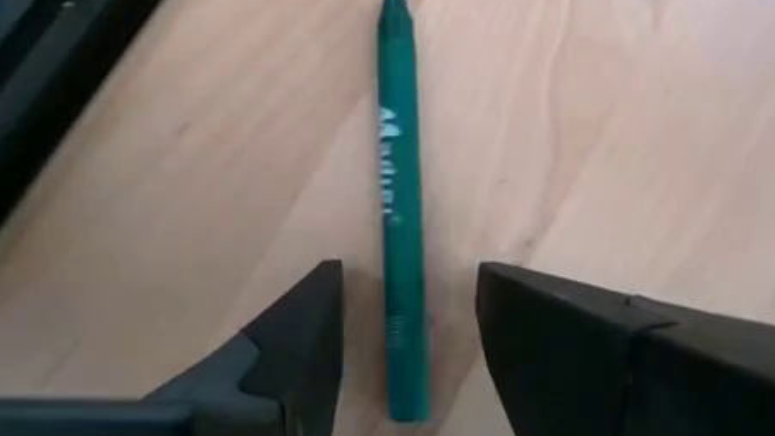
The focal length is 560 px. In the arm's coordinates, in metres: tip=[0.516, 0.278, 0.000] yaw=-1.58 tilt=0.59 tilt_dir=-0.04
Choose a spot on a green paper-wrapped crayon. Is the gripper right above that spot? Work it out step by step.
Green paper-wrapped crayon: at (399, 224)
Spot straight below the gripper: (413, 298)
Error right in the image ≈ -0.003 m
Error up in the image ≈ 0.013 m
Image right, in the arm's axes = (cos(yaw), sin(yaw)) = (cos(-1.58), sin(-1.58)) = (-0.009, -1.000)
Image up, in the arm's axes = (-sin(yaw), cos(yaw)) = (1.000, -0.009)
Move = error right * image right + error up * image up = -0.003 * (-0.009, -1.000) + 0.013 * (1.000, -0.009) = (0.013, 0.003) m
Target = tip + move = (0.516, 0.278) + (0.013, 0.003) = (0.529, 0.281) m
Distance to move = sqrt(0.013^2 + 0.003^2) = 0.013 m
Lined up (within 0.02 m)? 0.013 < 0.02, so yes
